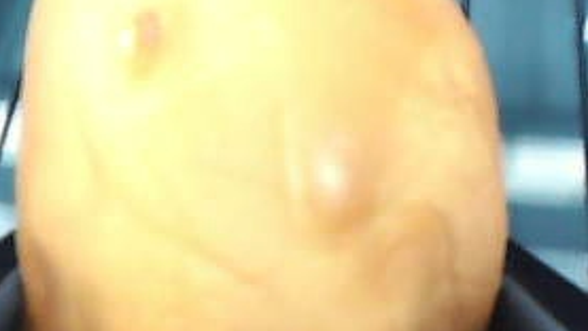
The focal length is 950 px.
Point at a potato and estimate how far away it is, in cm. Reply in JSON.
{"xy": [262, 194], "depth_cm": 8.6}
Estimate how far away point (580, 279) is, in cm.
21.9
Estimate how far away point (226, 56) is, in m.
0.089
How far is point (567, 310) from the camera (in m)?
0.105
